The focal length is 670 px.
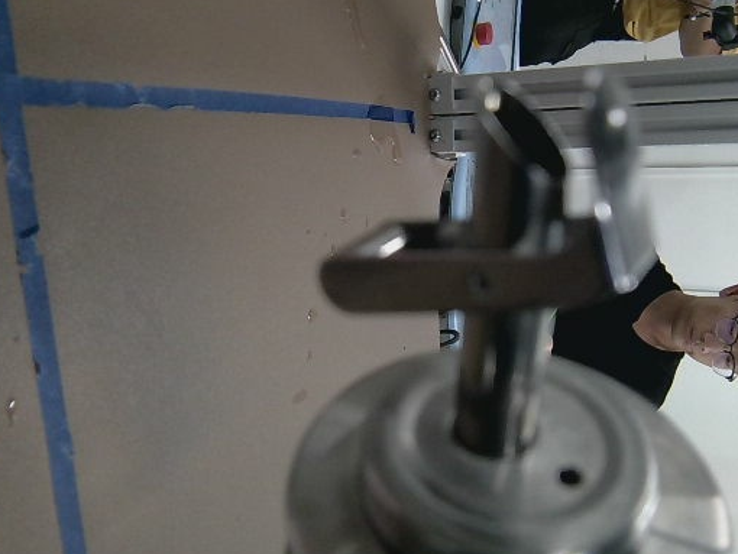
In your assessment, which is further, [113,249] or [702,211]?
[702,211]

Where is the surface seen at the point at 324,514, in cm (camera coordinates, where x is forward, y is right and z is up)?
(13.8, -0.9, -4.9)

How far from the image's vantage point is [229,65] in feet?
1.12

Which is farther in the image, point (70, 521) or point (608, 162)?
point (70, 521)

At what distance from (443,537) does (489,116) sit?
0.08 meters

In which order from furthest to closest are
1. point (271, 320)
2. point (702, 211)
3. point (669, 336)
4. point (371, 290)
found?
point (702, 211)
point (669, 336)
point (271, 320)
point (371, 290)

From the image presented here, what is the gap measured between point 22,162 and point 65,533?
0.14m

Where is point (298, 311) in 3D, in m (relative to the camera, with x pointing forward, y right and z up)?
(0.407, -0.042, -0.021)

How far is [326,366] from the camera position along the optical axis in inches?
17.26

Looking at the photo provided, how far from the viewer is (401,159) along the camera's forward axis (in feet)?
1.74

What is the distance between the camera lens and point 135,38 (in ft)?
0.94

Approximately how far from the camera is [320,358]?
432 millimetres

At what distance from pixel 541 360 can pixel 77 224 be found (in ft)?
0.66

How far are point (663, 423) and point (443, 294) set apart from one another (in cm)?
6.6

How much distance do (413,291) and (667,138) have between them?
0.42 meters

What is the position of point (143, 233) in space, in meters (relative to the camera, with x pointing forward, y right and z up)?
(0.294, -0.097, 0.019)

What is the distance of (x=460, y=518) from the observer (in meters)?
0.13

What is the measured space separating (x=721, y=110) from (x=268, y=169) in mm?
320

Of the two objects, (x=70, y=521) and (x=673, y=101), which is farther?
(x=673, y=101)

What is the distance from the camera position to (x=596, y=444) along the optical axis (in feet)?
0.46

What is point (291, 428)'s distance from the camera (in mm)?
404

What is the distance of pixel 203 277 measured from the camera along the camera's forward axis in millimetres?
329

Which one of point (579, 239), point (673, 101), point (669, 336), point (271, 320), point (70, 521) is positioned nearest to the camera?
point (579, 239)
